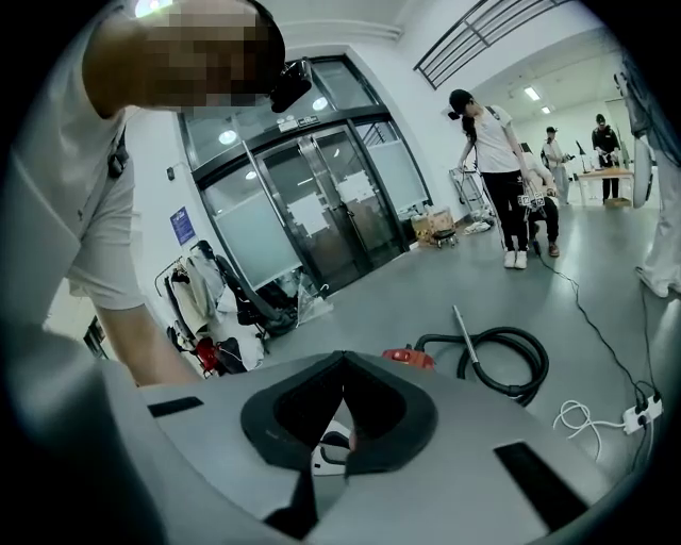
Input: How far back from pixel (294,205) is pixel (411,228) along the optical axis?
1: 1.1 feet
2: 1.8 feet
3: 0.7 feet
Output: 2: 1.8 feet
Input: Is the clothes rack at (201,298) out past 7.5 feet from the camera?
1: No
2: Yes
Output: 1: No
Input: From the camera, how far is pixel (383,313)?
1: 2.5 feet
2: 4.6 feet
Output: 2: 4.6 feet
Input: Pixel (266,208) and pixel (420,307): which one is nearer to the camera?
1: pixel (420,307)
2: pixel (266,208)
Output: 1: pixel (420,307)
